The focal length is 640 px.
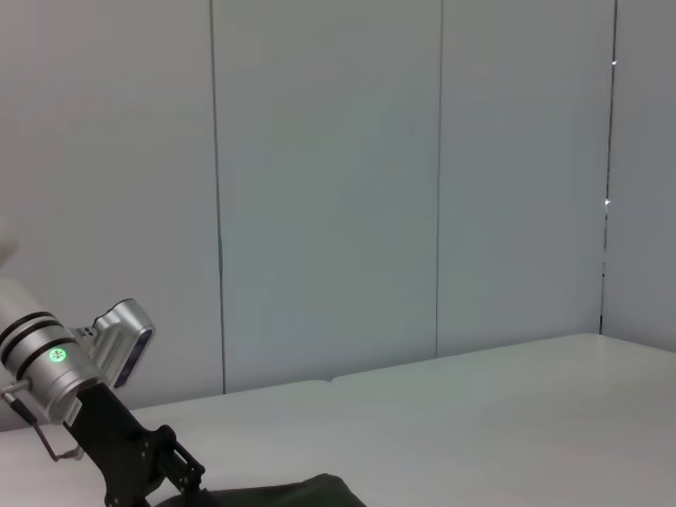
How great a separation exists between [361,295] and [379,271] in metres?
0.049

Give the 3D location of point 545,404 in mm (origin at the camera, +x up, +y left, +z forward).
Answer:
(-203, -275, 880)

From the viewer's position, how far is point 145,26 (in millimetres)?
841

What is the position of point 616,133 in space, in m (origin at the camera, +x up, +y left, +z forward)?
(0.227, -0.507, 1.204)

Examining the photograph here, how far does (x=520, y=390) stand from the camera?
3.082ft

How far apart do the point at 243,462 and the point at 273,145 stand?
1.481 ft

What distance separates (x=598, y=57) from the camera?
118.1cm

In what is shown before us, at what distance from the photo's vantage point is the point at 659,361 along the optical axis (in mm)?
1076

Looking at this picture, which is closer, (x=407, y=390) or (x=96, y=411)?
(x=96, y=411)

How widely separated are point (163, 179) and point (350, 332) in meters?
0.385

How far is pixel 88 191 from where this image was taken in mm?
842

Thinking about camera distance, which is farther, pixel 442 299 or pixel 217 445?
pixel 442 299

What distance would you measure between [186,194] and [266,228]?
128 mm

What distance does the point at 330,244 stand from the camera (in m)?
1.006

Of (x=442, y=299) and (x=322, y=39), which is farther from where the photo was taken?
(x=442, y=299)

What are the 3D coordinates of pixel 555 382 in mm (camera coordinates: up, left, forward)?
(-193, -320, 976)

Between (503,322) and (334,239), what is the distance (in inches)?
15.34

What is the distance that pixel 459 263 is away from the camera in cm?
112.3

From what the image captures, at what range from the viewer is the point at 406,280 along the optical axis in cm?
107.9

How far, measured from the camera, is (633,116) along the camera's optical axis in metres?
1.168

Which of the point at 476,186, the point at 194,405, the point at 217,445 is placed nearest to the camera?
the point at 217,445

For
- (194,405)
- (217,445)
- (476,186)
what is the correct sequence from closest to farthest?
(217,445)
(194,405)
(476,186)

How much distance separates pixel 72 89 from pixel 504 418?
2.270 feet
